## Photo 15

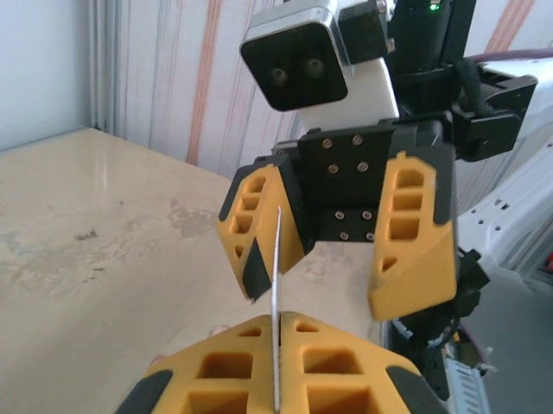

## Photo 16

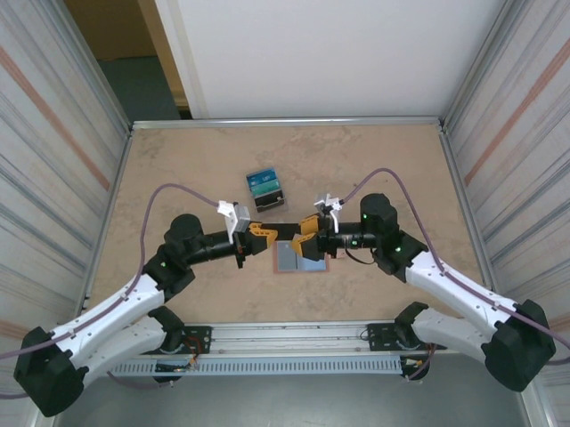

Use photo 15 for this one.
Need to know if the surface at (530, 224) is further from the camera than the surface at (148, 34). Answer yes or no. no
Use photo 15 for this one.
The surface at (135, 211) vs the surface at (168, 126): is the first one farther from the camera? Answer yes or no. no
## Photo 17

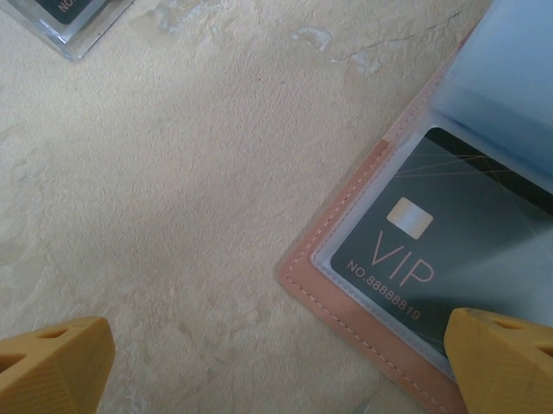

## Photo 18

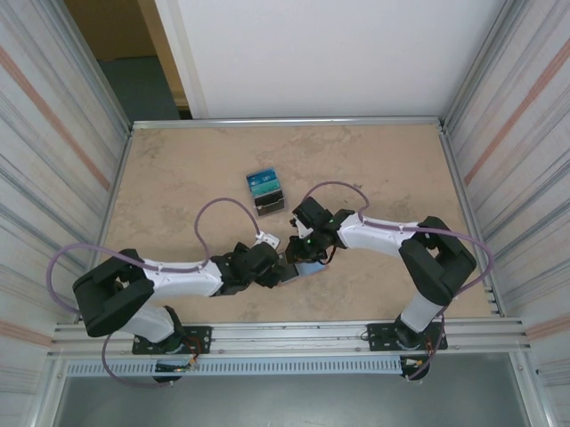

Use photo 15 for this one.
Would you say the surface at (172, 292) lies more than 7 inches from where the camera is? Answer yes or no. yes
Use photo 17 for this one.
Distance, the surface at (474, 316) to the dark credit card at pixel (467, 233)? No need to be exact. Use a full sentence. Taking depth into account, the surface at (474, 316) and the dark credit card at pixel (467, 233) are 1 inch apart.
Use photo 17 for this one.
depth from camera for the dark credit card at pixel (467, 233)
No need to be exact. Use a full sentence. The range from the camera to the dark credit card at pixel (467, 233) is 4 inches.
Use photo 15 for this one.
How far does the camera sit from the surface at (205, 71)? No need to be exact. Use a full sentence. The camera is separated from the surface at (205, 71) by 29 inches.
